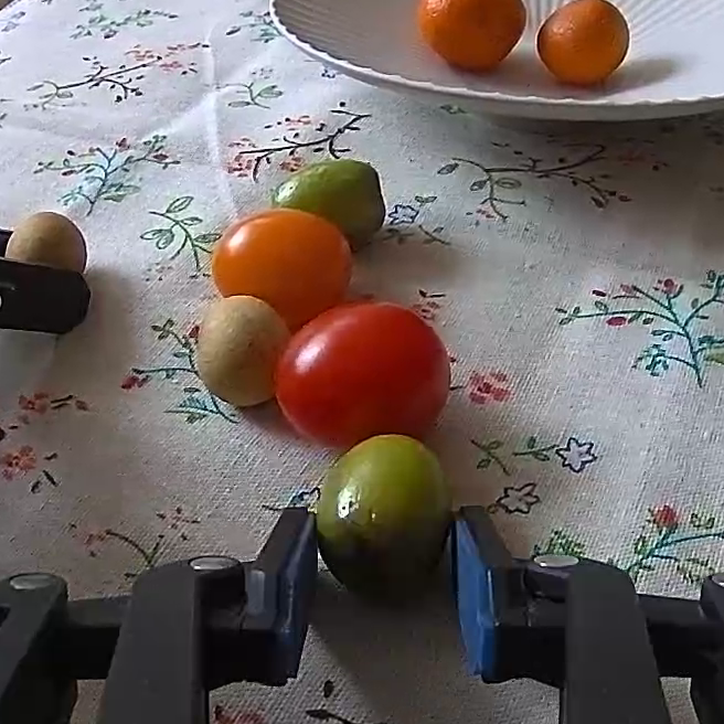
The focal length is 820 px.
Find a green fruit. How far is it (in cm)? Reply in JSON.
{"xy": [385, 493], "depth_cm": 13.5}
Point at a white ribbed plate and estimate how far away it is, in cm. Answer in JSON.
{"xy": [716, 30], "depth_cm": 29.5}
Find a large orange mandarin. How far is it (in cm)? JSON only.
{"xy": [471, 16], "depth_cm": 28.9}
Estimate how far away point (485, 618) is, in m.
0.097
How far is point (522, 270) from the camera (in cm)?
23.0
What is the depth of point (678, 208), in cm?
24.6
